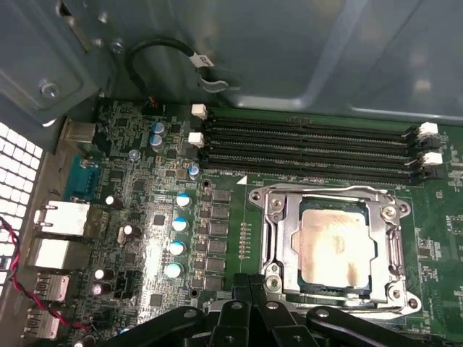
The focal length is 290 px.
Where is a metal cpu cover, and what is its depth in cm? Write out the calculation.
Pixel: (344, 249)
Endpoints: (261, 249), (402, 253)
Apparent size = √((402 − 261)² + (253 − 249)²) = 141 px
Real size ≈ 8.3 cm
Depth = focal length × real size ÷ apparent size = 290 × 8.3 ÷ 141 = 17.1 cm
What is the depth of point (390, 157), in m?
0.19
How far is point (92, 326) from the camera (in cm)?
14.3
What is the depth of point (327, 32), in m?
0.14
